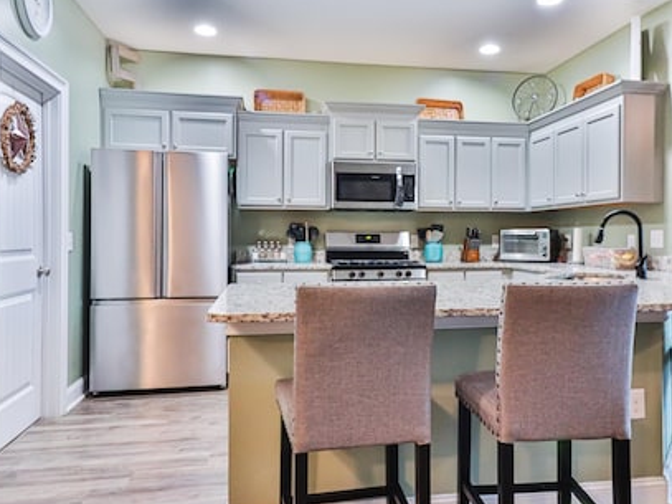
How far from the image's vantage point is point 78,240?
3.77 metres

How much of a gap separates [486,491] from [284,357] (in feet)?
2.65

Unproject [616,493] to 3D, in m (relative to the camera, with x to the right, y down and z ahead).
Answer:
(0.82, 0.70, 1.52)

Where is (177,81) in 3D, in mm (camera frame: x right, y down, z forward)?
(-1311, -1423, 4535)

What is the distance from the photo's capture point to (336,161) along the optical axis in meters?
4.41

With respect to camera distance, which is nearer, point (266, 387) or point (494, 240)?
point (266, 387)

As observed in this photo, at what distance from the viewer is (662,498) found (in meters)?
2.08

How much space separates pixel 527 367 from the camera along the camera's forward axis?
4.91ft

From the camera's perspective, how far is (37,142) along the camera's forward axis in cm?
331

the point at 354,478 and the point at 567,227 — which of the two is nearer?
the point at 354,478

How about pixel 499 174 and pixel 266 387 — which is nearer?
pixel 266 387

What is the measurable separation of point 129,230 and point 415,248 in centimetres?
240

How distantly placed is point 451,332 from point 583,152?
2405mm

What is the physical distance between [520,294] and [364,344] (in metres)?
0.46

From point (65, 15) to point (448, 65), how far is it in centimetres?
297

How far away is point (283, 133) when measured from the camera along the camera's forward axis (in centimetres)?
438

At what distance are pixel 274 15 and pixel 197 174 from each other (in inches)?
48.4

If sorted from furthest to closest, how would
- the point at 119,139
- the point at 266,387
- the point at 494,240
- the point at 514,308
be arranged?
the point at 494,240 → the point at 119,139 → the point at 266,387 → the point at 514,308

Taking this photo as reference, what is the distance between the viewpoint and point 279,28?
12.9 feet

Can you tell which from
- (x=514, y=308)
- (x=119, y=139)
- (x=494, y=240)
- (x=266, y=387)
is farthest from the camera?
(x=494, y=240)

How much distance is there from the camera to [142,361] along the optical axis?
3.85 metres

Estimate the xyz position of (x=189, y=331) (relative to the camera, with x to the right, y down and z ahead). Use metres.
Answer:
(-1.02, 0.55, 3.86)

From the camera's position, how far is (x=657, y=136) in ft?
10.7
